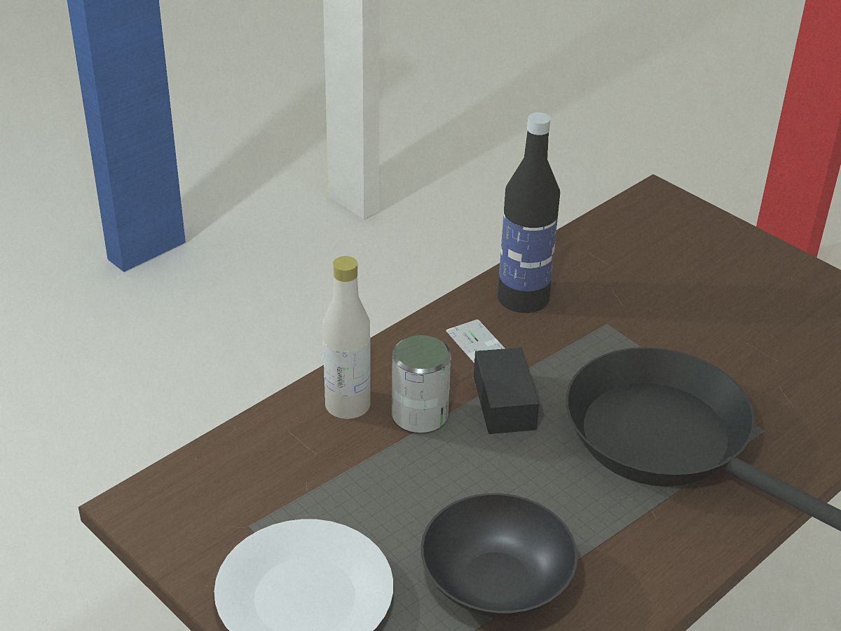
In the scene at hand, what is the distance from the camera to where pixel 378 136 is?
10.162 feet

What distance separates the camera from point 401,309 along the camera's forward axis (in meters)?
2.940

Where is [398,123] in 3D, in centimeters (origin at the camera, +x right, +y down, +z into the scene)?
(-6.0, -52.0, 357.3)

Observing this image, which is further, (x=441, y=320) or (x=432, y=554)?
(x=441, y=320)

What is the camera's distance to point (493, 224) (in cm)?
320.8

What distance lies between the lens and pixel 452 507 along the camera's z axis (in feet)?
5.075

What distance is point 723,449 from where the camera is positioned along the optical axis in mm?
1694

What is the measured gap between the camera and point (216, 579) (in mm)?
1487

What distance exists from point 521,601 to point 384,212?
72.77 inches

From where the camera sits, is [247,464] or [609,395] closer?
[247,464]

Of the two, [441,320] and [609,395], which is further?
[441,320]

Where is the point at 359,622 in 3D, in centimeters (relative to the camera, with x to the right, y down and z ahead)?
(-6.7, 33.9, 145.7)

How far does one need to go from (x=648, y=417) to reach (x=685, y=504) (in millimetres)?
152

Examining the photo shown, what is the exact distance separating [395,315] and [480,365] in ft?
3.890

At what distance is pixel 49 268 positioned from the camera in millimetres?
3030

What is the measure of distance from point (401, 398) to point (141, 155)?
1.424m

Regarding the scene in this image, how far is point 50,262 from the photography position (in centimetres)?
304.9
